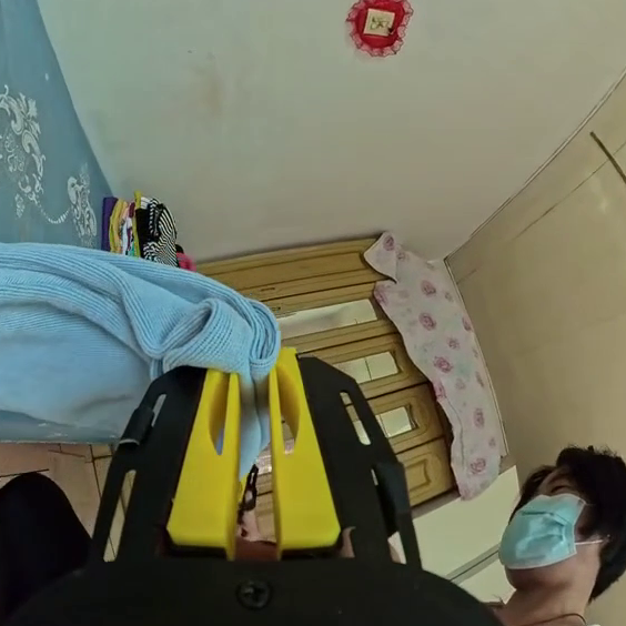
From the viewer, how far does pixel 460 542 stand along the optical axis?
207.2 centimetres

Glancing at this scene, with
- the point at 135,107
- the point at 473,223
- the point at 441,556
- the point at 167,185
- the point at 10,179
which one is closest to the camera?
the point at 10,179

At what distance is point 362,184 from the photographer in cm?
201.2

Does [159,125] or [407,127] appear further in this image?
[407,127]

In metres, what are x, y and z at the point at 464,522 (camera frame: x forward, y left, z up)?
(2.136, -1.387, -1.688)

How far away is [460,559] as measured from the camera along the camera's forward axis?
2.018 meters

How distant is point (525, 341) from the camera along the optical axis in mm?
2520

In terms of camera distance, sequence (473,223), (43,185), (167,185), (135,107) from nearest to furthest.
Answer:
(43,185), (135,107), (167,185), (473,223)

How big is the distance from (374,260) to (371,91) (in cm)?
140.8

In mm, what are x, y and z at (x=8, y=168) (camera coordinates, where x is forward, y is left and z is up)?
(439, 651, 366)

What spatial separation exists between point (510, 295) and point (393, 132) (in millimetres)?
1877

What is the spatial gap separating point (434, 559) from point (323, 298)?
234.3 cm

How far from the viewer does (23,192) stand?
1.690 ft

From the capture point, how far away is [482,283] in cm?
292.7

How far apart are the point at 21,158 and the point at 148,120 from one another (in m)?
0.749

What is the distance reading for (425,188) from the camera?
7.158 feet

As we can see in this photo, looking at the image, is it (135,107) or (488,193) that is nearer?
(135,107)

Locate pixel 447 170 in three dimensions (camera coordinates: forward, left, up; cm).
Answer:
(202.0, -96.9, 100.5)

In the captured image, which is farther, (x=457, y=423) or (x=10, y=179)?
(x=457, y=423)

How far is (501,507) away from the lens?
2259mm

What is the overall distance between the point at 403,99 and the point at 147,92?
3.972 feet

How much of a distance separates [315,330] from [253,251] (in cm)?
78.6

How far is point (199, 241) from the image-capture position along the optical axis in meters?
2.060
